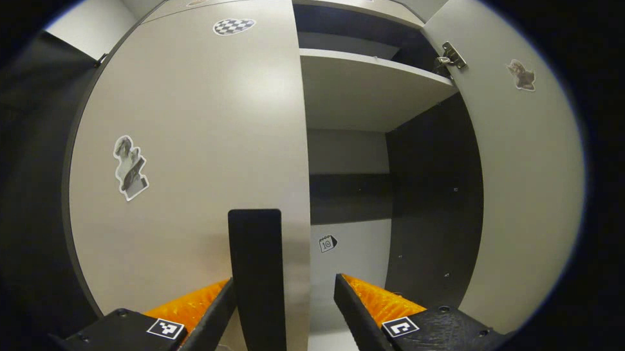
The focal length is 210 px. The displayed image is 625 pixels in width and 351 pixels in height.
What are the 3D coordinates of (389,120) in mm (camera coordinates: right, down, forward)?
(163, -131, 396)

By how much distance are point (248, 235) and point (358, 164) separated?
0.420 m

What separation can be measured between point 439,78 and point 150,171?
35.1 cm

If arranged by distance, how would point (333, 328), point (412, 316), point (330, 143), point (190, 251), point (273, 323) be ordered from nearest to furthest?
1. point (412, 316)
2. point (273, 323)
3. point (190, 251)
4. point (333, 328)
5. point (330, 143)

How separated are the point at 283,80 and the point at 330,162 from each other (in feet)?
1.103

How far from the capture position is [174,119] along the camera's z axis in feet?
0.433

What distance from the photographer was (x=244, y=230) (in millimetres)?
102

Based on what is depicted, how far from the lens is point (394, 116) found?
0.368m

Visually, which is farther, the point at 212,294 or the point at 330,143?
the point at 330,143

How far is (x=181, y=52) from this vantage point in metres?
0.141

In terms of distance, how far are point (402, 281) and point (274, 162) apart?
1.474 feet

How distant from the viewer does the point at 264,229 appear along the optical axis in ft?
0.343

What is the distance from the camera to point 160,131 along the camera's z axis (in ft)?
0.422

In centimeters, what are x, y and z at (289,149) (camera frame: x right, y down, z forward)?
(-1.6, -2.1, 14.6)

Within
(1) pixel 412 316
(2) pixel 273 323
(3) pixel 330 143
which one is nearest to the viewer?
(1) pixel 412 316

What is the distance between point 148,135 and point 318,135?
39.0 centimetres

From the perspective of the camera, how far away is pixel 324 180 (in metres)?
0.472

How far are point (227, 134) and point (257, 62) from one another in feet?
0.274

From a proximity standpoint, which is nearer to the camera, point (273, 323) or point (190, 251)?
point (273, 323)

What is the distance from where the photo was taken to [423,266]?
0.332 m

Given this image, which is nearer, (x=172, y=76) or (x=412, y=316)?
(x=412, y=316)

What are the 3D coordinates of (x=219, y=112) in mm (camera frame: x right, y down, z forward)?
(-69, -56, 140)

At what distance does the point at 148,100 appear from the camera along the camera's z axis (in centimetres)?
12.9
